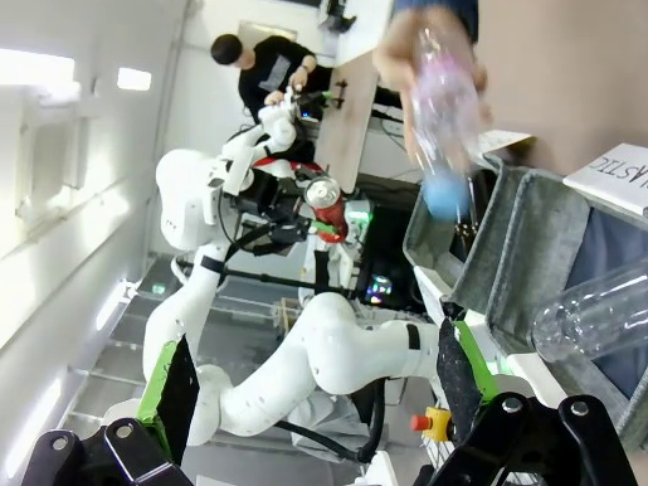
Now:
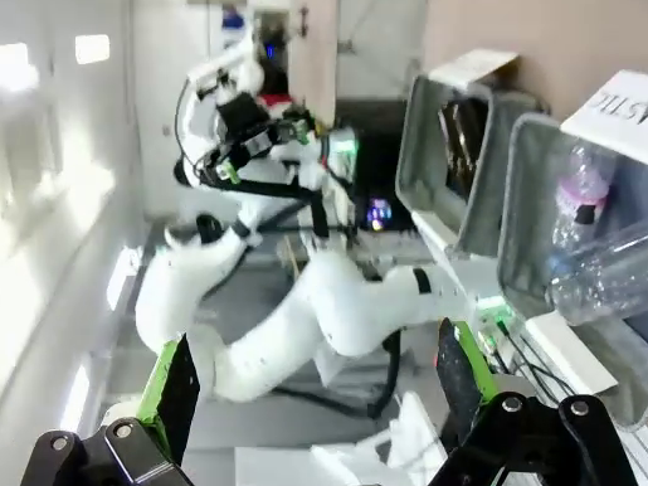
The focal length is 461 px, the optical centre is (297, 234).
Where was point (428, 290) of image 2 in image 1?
[417, 346]
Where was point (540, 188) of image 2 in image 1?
[538, 241]
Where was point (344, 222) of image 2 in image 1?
[345, 285]
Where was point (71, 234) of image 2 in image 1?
[76, 248]
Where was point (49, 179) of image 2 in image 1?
[68, 192]
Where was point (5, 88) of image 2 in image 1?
[47, 92]
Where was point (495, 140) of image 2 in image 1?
[500, 204]
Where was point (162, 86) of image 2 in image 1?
[193, 131]
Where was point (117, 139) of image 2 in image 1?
[139, 171]
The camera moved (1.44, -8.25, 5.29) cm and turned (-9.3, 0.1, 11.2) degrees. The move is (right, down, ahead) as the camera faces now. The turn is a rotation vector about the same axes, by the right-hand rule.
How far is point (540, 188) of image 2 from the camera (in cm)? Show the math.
Match in image 1: (538, 241)
Lens distortion: too large to triangulate
Depth by eye ≈ 48.1 cm
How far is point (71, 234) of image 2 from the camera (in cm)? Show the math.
Match in image 1: (76, 248)
Lens distortion: too large to triangulate
Depth by eye ≈ 324.7 cm
